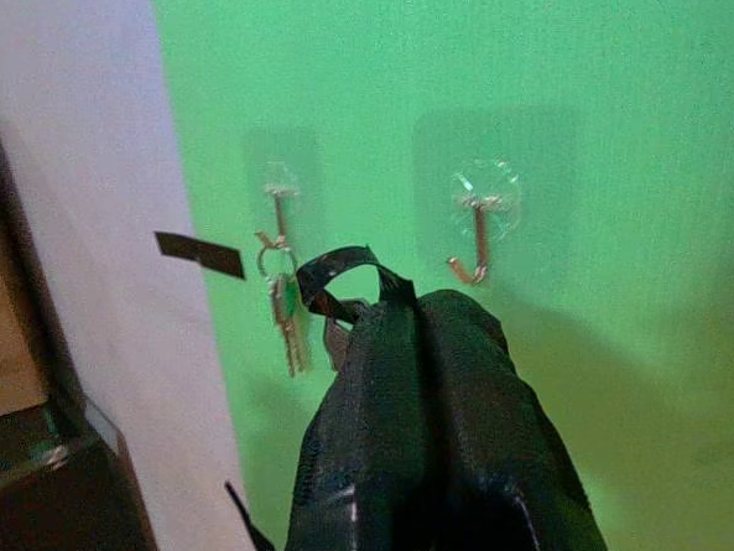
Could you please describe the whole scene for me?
Two metal hooks on clear adhesive pads are stuck to a bright green surface, and a bunch of keys hangs from the left one. A black fabric object with a loop on top fills the lower middle of the view. A pale strip of wall and some darker, unclear shapes are at the left.
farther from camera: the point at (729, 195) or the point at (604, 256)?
The point at (604, 256) is deeper.
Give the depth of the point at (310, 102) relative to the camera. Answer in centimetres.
About 17.5 centimeters from the camera.
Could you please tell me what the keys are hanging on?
The keys are hanging on the left hook.
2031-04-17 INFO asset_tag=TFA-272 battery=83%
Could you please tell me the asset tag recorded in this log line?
TFA-272
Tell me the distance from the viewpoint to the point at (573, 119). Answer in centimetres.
Maybe 11.6 centimeters.
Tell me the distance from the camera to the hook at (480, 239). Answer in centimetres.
That's 14.5 centimeters.
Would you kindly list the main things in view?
Two hooks, keys on a ring, a black fabric object with a loop, a small dark strip
